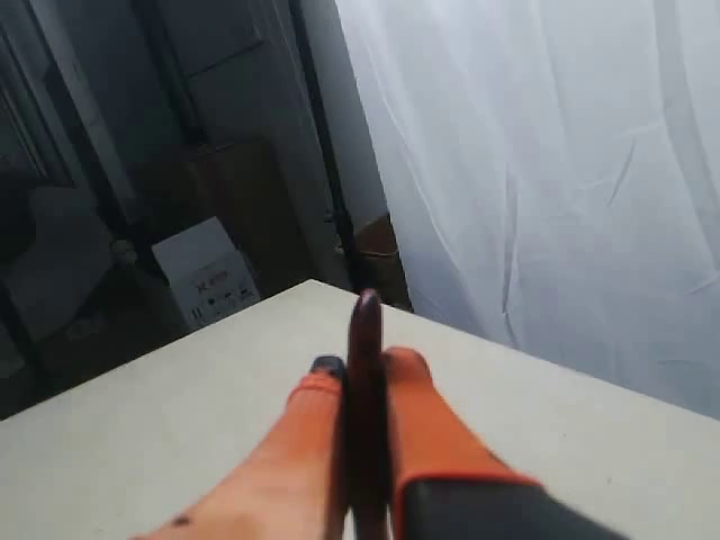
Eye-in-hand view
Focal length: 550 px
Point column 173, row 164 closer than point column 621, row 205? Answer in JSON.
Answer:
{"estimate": false}
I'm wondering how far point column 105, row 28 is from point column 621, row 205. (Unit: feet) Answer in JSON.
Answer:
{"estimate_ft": 7.5}
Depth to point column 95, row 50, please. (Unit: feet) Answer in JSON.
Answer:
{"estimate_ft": 7.7}
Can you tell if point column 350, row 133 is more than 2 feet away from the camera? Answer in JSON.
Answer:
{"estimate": true}
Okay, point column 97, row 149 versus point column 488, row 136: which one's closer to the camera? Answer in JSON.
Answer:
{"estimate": "point column 488, row 136"}
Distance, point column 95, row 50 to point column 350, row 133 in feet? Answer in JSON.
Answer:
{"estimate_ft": 6.0}
